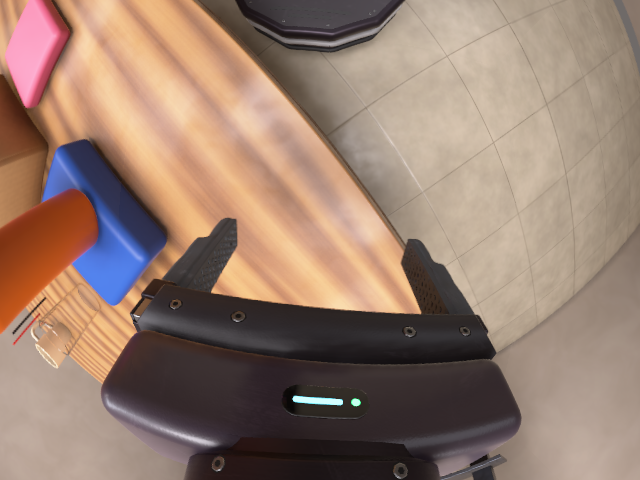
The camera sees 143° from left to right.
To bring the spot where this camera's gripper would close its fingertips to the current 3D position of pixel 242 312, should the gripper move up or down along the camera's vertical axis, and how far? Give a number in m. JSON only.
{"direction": "down", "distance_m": 0.020}

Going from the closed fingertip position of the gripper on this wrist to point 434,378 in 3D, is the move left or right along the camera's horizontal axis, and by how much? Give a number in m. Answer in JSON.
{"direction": "right", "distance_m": 0.028}

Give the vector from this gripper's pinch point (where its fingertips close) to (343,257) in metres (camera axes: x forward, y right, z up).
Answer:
(0.096, 0.023, -0.017)

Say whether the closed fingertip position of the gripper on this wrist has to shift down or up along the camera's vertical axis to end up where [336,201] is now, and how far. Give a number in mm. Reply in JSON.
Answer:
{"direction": "up", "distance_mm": 36}

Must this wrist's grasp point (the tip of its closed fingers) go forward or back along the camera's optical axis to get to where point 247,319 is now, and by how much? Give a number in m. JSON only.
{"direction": "back", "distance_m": 0.096}

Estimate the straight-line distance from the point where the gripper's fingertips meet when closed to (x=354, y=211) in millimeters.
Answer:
83

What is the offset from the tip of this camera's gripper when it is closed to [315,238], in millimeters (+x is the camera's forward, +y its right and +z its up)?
(86, -6, 3)

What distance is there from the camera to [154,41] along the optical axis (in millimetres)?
155

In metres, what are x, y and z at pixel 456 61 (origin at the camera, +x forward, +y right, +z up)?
(0.710, 0.517, 0.676)

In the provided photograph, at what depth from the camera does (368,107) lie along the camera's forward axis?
823 millimetres

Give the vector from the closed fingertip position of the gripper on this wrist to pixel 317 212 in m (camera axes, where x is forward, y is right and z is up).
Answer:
(0.073, -0.003, 0.027)

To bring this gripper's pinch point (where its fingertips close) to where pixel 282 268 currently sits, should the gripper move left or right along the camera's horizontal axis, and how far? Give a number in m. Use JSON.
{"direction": "left", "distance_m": 0.041}

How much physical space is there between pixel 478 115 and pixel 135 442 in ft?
11.38

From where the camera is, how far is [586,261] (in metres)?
1.12

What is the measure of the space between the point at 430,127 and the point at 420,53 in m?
0.29

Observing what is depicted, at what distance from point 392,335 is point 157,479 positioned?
3035 mm

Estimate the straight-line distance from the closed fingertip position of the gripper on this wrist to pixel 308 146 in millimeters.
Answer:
93

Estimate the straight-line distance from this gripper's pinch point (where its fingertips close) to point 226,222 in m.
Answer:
0.06

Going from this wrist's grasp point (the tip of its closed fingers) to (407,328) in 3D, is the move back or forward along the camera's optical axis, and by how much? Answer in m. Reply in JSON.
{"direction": "back", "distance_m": 0.093}

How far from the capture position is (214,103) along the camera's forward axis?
19.0cm
